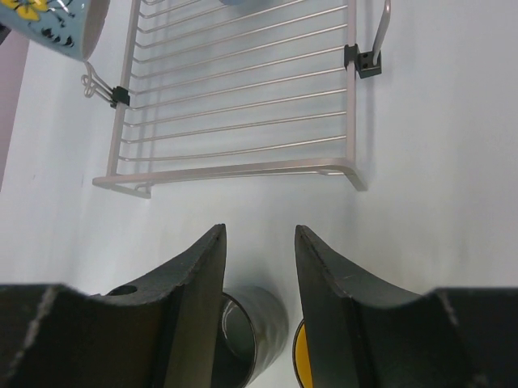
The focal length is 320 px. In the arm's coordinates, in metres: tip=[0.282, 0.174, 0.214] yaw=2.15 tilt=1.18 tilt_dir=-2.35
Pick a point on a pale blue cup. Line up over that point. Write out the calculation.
Pale blue cup: pixel (67, 26)
Where the gripper would land: (351, 253)
Offset right in the image ≈ -0.119 m
Offset up in the image ≈ 0.135 m
Image right, in the arm's axes = (cos(yaw), sin(yaw)) = (cos(2.15), sin(2.15)) = (-0.547, 0.837)
Image up, in the arm's axes = (-sin(yaw), cos(yaw)) = (-0.837, -0.547)
Move = offset right × image right + offset up × image up = -0.119 × (-0.547, 0.837) + 0.135 × (-0.837, -0.547) = (-0.048, -0.173) m
Target = tip + move = (0.282, 0.174) + (-0.048, -0.173) = (0.234, 0.001) m
Length of the move = √((-0.048)² + (-0.173)²) = 0.180 m
Lined up already (within 0.02 m)? 0.180 ≥ 0.02, so no
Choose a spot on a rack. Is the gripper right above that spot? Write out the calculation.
Rack: pixel (232, 90)
Where the gripper would land: (351, 253)
Offset right in the image ≈ -0.134 m
Offset up in the image ≈ 0.215 m
Image right, in the arm's axes = (cos(yaw), sin(yaw)) = (cos(2.15), sin(2.15)) = (-0.547, 0.837)
Image up, in the arm's axes = (-sin(yaw), cos(yaw)) = (-0.837, -0.547)
Move = offset right × image right + offset up × image up = -0.134 × (-0.547, 0.837) + 0.215 × (-0.837, -0.547) = (-0.107, -0.230) m
Target = tip + move = (0.282, 0.174) + (-0.107, -0.230) = (0.175, -0.056) m
Length of the move = √((-0.107)² + (-0.230)²) = 0.254 m
Lined up (within 0.02 m)? 0.254 ≥ 0.02, so no
